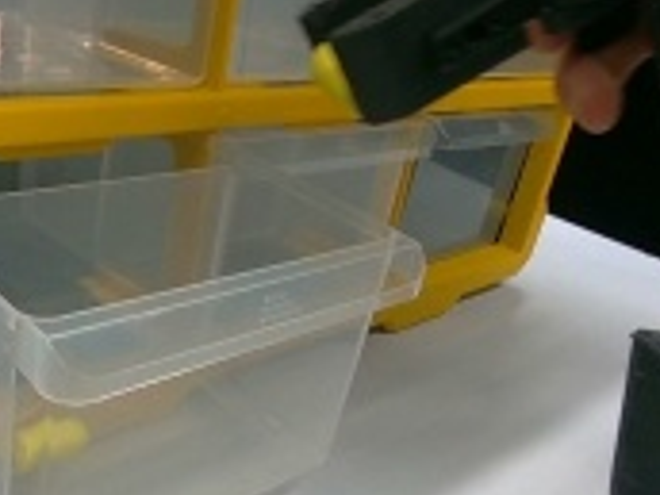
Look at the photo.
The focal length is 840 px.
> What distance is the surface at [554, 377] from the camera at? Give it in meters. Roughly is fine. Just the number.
0.42
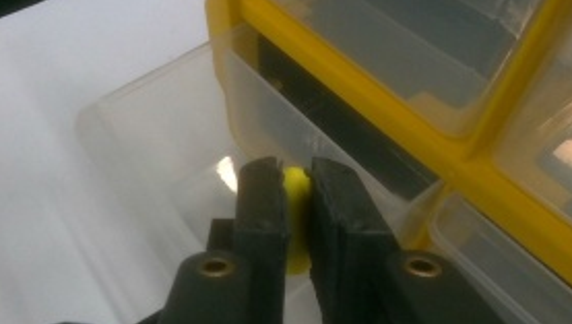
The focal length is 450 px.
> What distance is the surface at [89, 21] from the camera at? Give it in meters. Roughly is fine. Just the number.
0.38
